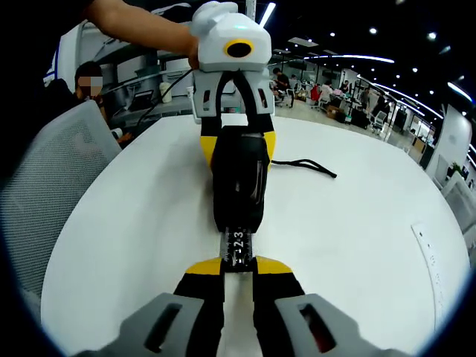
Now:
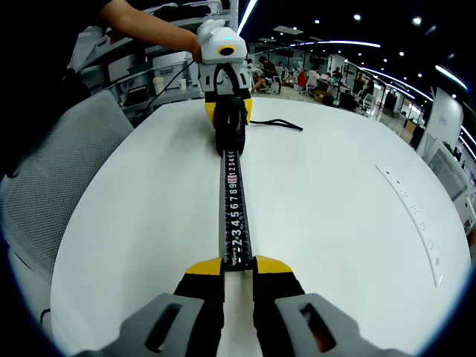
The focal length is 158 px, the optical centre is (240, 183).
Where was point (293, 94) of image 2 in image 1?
[305, 108]
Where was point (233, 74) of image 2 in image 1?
[248, 89]
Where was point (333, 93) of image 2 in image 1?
[345, 109]
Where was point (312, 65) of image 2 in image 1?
[324, 79]
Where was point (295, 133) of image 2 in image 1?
[327, 181]
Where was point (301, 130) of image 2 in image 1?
[334, 176]
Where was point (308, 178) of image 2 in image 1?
[344, 272]
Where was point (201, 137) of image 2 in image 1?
[197, 184]
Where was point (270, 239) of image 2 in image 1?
out of view
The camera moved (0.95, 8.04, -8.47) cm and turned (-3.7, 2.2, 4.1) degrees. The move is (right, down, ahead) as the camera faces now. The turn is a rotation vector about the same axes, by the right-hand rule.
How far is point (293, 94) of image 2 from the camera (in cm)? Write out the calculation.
In image 1: (305, 108)
Lens distortion: too large to triangulate
Estimated depth ≈ 409.1 cm
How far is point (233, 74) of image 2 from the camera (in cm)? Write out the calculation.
In image 1: (248, 89)
Lens distortion: too large to triangulate
Estimated depth ≈ 23.2 cm
